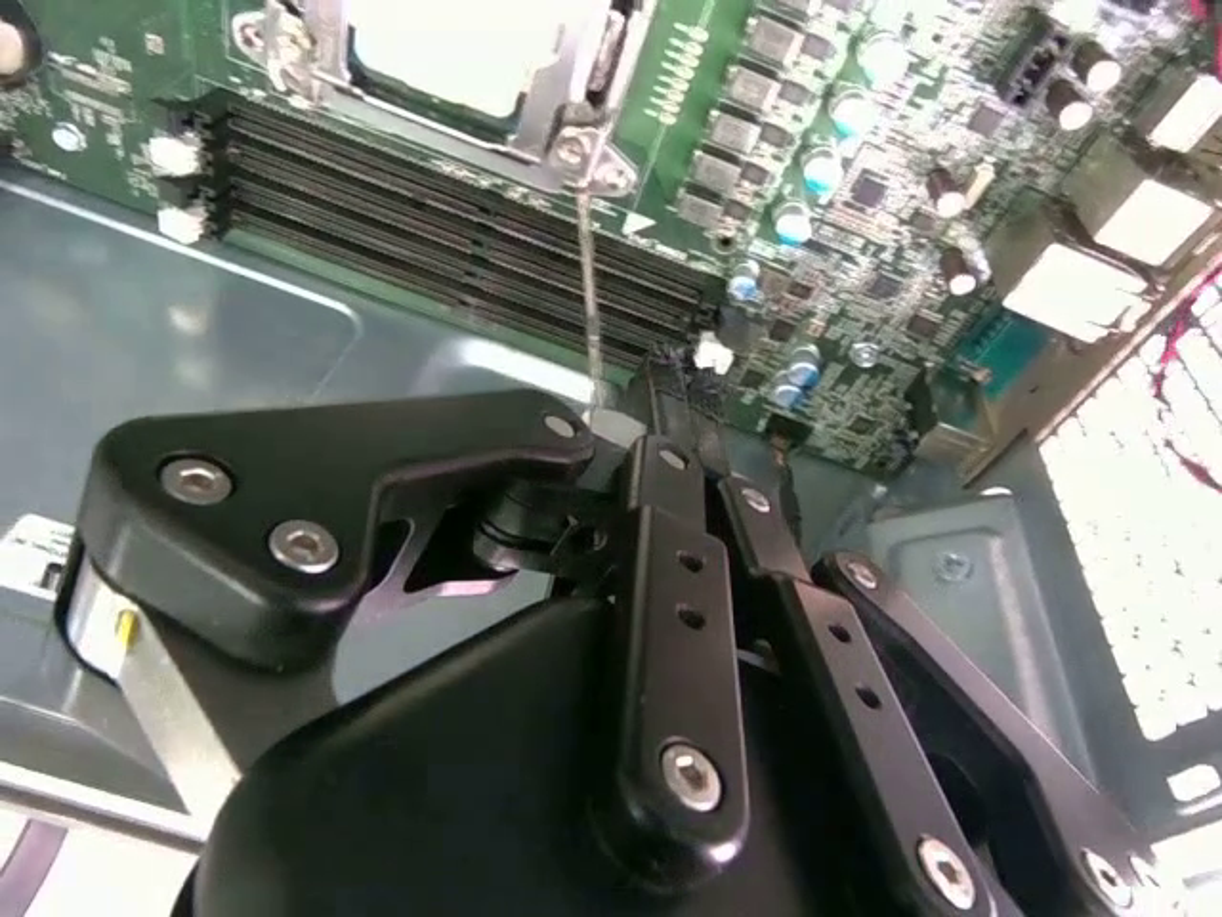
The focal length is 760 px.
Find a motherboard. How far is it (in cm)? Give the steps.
Pixel: (863, 201)
Endpoints: (170, 236), (1203, 236)
Apparent size = 1203 − 170 = 1033 px
True size ≈ 24.3 cm
Depth = focal length × true size ÷ apparent size = 760 × 24.3 ÷ 1033 = 17.9 cm
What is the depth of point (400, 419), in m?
0.10
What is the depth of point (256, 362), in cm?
20.0
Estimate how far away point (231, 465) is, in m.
0.08
